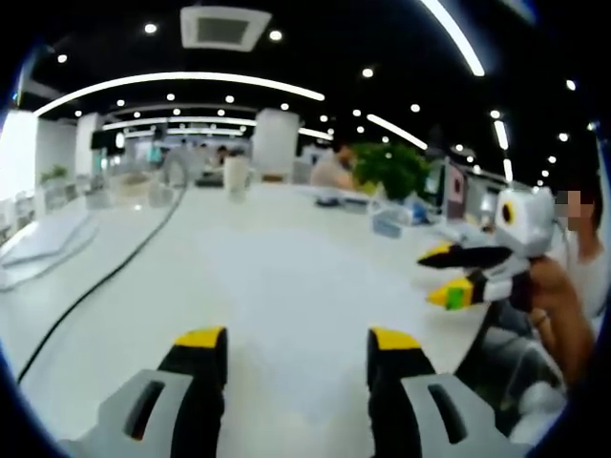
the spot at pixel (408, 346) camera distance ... 8 cm
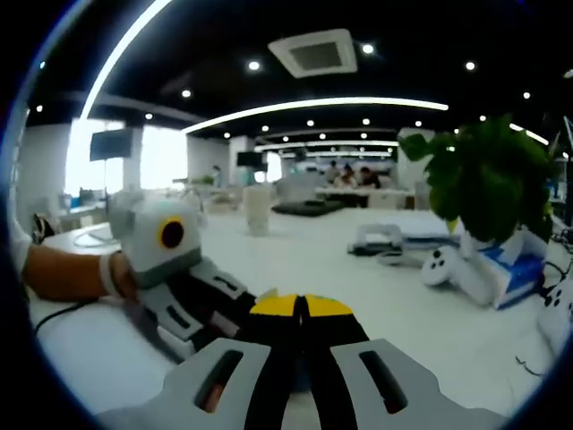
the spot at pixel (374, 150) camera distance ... 528 cm
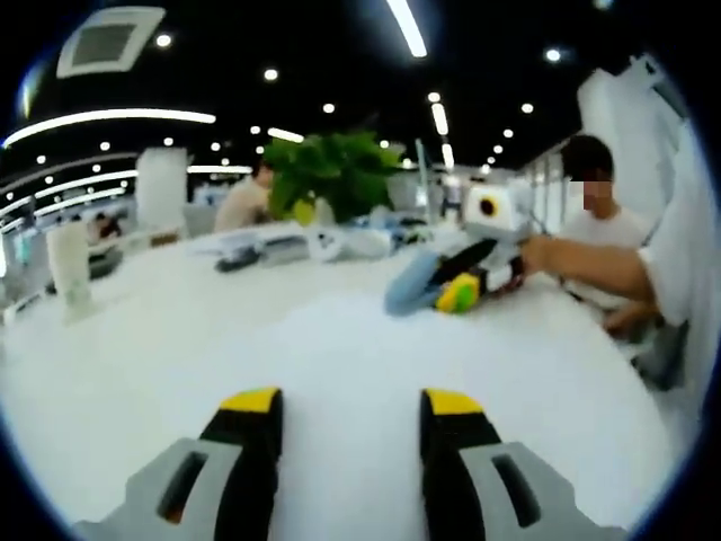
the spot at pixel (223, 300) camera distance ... 25 cm
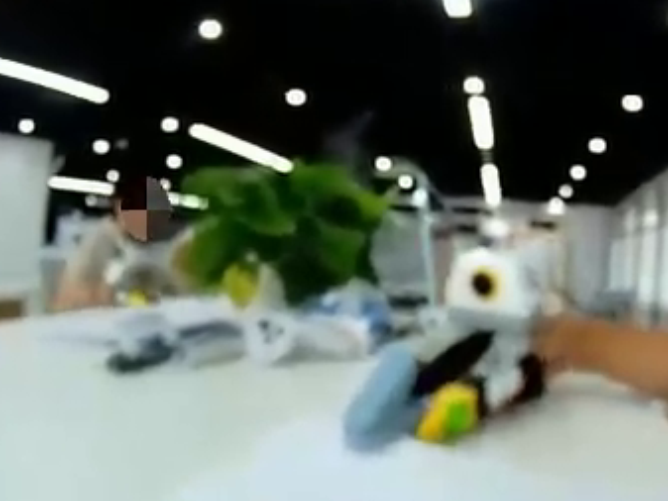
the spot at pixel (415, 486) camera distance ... 19 cm
